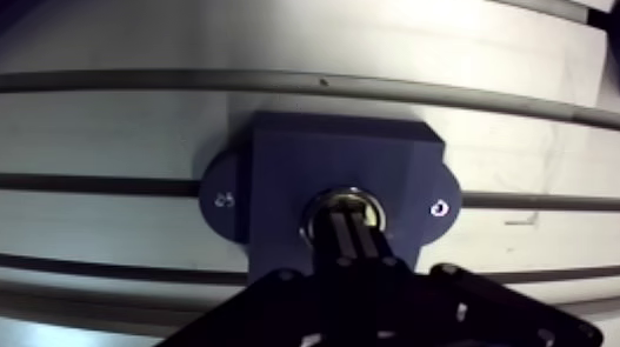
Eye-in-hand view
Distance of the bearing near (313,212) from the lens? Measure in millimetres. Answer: About 174 mm.
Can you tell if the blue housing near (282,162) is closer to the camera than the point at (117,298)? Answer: Yep.
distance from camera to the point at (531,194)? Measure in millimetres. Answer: About 217 mm.
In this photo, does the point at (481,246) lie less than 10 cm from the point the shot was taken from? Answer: Nope.
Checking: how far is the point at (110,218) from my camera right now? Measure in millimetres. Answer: About 199 mm.
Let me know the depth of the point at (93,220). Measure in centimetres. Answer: About 19.9 cm.
